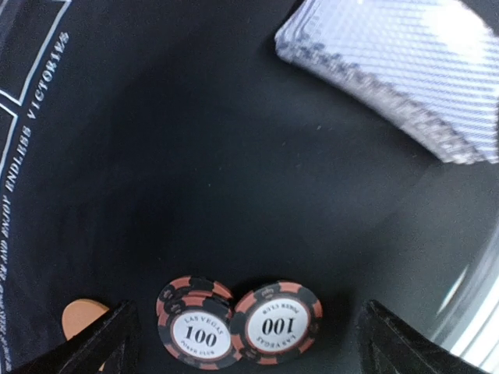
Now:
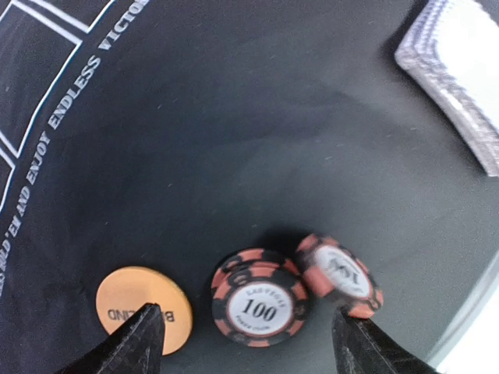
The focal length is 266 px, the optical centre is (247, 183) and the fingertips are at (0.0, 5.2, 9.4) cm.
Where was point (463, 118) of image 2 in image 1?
[377, 101]
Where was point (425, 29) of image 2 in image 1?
[302, 12]
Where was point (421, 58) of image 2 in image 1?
[292, 44]
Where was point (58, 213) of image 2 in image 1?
[26, 258]
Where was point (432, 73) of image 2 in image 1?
[311, 58]
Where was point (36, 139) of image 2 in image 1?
[2, 201]
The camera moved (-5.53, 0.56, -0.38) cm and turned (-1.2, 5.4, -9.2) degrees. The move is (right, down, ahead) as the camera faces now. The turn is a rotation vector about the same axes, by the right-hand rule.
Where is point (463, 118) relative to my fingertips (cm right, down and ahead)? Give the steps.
Same point in image 1: (377, 101)
Lens distortion: too large to triangulate
Depth ≈ 8.9 cm
Right of the camera ≈ 9.7 cm
Down from the camera ≈ -2.9 cm
Offset = (right, down, depth) − fingertips = (9.7, -2.9, 8.9) − (0.0, 5.2, 9.4) = (9.7, -8.1, -0.5) cm
Between the fingers? no
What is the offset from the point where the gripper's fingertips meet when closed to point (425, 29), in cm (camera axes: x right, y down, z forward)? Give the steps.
Same point in image 1: (302, 12)
Lens distortion: too large to triangulate
Depth ≈ 8.6 cm
Right of the camera ≈ 7.9 cm
Down from the camera ≈ -6.9 cm
Offset = (right, down, depth) − fingertips = (7.9, -6.9, 8.6) − (0.0, 5.2, 9.4) = (7.9, -12.1, -0.8) cm
Between the fingers? no
